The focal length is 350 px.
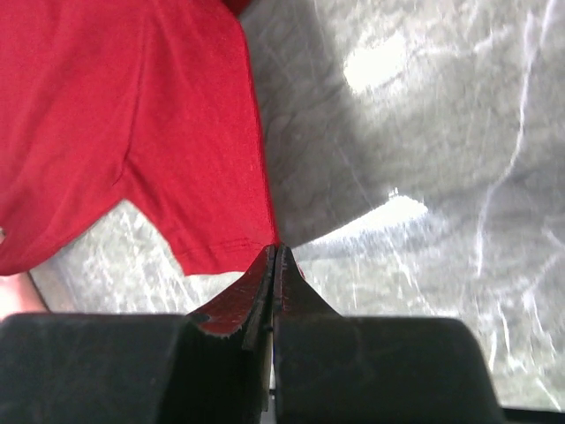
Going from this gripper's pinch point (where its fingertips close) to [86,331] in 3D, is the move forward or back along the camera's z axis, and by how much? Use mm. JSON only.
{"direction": "back", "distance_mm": 117}

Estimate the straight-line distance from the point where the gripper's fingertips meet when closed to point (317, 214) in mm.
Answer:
62

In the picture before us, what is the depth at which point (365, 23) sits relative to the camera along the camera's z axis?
0.154 m

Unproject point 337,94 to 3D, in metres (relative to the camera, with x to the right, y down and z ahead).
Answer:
(0.024, -0.058, 0.172)

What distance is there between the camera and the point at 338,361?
3.1cm

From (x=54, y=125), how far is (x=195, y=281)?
0.682ft

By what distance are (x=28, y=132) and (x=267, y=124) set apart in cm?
31.0

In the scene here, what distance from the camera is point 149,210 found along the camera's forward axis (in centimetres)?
29.5

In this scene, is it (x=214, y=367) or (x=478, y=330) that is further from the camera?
(x=478, y=330)

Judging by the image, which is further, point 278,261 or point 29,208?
point 29,208

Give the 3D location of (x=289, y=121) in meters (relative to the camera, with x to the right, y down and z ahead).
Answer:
(0.000, -0.049, 0.193)

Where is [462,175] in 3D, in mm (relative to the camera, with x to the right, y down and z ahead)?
(77, -16, 155)

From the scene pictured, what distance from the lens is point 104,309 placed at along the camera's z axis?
0.441 meters

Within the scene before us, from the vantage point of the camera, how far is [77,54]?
272mm

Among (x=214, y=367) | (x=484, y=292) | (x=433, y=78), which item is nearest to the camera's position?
(x=214, y=367)

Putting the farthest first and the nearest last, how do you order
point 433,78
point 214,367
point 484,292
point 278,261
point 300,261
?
point 300,261 > point 484,292 > point 433,78 > point 278,261 > point 214,367

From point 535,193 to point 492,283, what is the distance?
0.048m

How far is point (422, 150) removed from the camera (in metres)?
0.160

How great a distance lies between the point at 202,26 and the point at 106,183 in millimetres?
189

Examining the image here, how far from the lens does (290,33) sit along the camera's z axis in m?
0.174

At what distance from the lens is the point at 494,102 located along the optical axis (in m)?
0.138

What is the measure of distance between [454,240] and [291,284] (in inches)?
4.15

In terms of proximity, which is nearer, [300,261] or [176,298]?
[300,261]

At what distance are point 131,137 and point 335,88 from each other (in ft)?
0.596

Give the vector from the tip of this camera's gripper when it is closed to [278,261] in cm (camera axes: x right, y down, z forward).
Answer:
(0.1, -0.1, -2.7)

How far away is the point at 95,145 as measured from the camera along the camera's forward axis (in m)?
0.306

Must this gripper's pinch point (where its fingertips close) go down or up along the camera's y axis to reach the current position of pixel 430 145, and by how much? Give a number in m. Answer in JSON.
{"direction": "up", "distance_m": 0.048}
